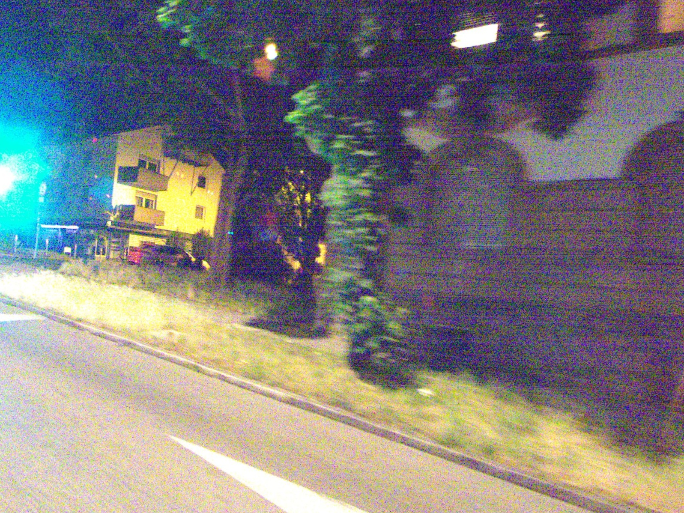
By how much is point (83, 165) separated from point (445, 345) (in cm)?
3443

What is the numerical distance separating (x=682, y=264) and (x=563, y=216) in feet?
5.39

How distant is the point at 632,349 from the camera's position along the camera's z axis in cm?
624

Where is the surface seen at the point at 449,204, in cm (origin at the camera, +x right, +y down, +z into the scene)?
(198, -92, 794)

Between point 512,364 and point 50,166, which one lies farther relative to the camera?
point 50,166

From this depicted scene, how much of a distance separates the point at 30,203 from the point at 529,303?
139 ft

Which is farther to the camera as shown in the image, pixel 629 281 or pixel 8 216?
pixel 8 216

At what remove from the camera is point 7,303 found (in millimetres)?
7907

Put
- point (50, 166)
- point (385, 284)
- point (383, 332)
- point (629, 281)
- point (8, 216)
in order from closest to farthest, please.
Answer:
point (383, 332)
point (385, 284)
point (629, 281)
point (50, 166)
point (8, 216)

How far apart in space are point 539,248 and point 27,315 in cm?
878

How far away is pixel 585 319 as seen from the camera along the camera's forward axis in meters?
6.54

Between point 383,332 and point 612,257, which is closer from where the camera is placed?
point 383,332

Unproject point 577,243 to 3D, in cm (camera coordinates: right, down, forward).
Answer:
(366, -19, 672)

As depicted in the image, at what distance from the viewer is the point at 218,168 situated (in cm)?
3913

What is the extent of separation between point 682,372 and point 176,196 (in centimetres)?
3520

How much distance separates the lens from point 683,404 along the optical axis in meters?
6.03

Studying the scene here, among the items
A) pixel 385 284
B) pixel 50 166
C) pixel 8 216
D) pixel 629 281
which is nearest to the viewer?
pixel 385 284

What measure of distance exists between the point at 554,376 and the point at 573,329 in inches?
30.7

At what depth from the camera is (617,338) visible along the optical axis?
6.32m

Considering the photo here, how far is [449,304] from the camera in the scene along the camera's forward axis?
7.51 m

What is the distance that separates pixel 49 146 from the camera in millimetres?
35297

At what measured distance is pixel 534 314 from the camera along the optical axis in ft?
22.5

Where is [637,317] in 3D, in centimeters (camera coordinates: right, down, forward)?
(428, 86, 627)
